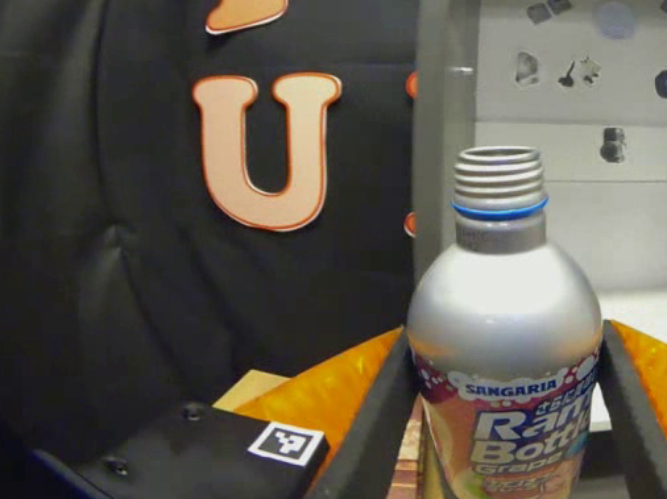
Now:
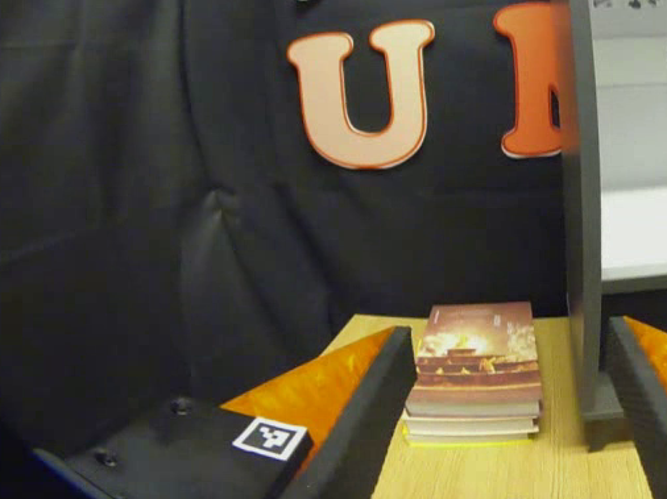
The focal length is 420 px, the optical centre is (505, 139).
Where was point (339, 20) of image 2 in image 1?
[246, 62]
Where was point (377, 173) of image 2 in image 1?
[273, 234]
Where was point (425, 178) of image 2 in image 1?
[323, 247]
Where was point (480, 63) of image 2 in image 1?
[387, 131]
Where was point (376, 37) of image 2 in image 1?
[279, 87]
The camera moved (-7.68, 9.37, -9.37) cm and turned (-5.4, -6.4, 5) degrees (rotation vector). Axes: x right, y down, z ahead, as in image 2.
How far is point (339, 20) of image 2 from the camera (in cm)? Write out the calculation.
Match in image 1: (246, 62)
Lens distortion: too large to triangulate
Estimated depth ≈ 81.5 cm
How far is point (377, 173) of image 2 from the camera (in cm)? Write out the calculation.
Match in image 1: (273, 234)
Lens distortion: too large to triangulate
Estimated depth ≈ 84.0 cm
